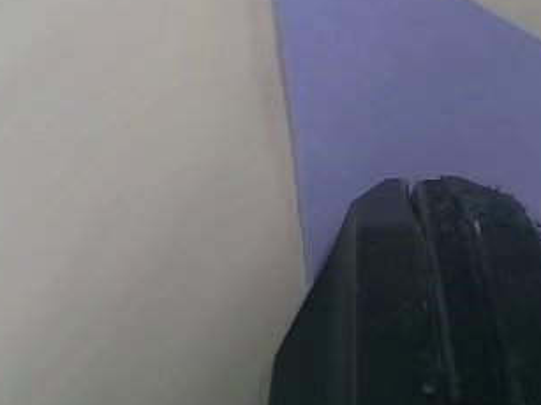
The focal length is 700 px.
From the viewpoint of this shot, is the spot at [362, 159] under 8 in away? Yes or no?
Yes
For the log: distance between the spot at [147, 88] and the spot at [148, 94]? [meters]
Just about 0.001 m.
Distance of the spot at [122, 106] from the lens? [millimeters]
I'd say 108 mm.
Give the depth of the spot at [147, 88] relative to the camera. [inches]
It's 4.3 in away.
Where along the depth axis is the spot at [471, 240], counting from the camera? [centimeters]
Looks like 6.8 cm.
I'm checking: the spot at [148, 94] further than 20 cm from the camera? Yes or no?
No
